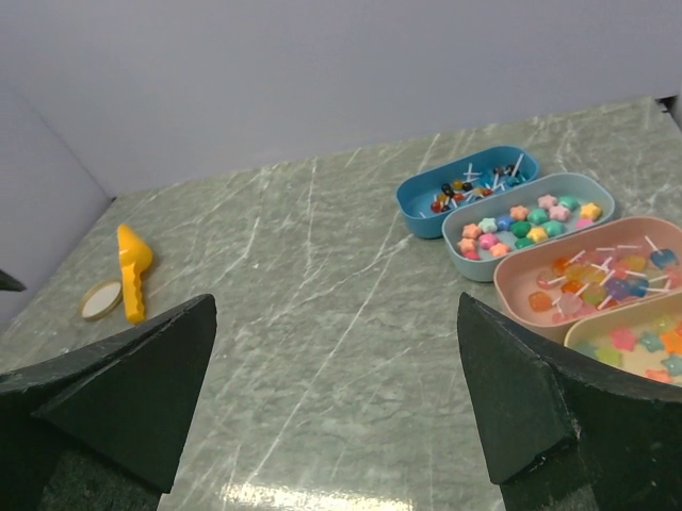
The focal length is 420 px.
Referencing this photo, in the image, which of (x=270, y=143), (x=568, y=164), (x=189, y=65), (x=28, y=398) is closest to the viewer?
(x=28, y=398)

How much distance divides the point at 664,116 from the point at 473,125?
0.27 meters

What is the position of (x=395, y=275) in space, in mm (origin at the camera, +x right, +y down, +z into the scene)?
(62, 29, 551)

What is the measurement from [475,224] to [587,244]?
0.444 ft

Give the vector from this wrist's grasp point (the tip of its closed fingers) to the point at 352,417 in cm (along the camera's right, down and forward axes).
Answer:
(0.9, 15.3, 28.6)

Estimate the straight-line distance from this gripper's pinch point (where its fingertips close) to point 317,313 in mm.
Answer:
407

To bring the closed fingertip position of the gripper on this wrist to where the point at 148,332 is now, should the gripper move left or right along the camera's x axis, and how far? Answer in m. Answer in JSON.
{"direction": "left", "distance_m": 0.045}

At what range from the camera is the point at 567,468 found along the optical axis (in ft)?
0.24

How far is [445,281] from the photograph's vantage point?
518 mm

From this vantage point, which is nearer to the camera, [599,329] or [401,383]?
[599,329]

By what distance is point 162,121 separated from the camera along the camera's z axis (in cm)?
86.0

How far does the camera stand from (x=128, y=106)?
0.85m

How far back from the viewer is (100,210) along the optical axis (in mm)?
1032

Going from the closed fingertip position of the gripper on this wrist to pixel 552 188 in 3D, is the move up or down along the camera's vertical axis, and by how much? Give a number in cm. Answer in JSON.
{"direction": "up", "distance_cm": 10.1}

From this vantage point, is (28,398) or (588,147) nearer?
(28,398)

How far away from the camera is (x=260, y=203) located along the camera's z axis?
2.561 ft

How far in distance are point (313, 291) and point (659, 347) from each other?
39.0cm

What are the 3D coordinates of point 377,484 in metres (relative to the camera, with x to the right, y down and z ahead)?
(0.027, 0.213, 0.382)

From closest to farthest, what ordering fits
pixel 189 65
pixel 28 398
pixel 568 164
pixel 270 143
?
pixel 28 398 < pixel 568 164 < pixel 189 65 < pixel 270 143

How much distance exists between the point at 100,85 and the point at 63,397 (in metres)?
0.94

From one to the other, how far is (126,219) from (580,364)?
99.2cm

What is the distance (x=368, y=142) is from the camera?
799 millimetres

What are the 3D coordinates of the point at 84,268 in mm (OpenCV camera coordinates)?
(-525, 31, 826)

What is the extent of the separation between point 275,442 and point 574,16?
2.250 ft

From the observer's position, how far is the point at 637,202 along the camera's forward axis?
19.97 inches

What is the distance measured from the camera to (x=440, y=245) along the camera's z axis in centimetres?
56.3

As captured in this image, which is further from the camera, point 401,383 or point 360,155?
point 360,155
